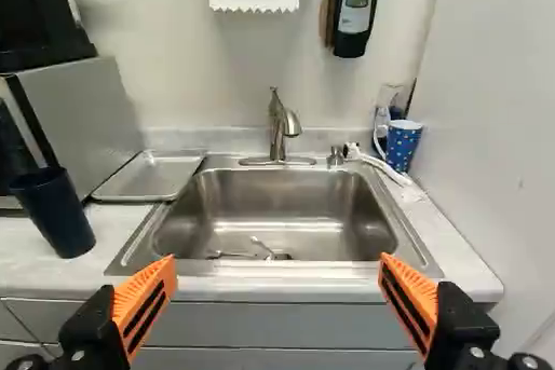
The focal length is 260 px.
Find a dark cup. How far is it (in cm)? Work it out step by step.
Location: (54, 216)
Opposite edges: (33, 171), (76, 256)
Apparent span = √((76 - 33)² + (256 - 171)²) = 95 px
Physical span ≈ 17.7 cm
Distance = focal length · physical span / apparent span = 260 · 17.7 / 95 = 48.4 cm
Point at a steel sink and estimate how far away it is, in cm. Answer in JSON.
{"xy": [288, 220], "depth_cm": 90.2}
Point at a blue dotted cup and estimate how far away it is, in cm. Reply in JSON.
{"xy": [404, 146], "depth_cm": 74.3}
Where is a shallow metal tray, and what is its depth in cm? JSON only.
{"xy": [148, 176], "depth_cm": 79.6}
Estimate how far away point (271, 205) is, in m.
0.89
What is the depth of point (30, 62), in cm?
51.5
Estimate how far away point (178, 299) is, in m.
0.47
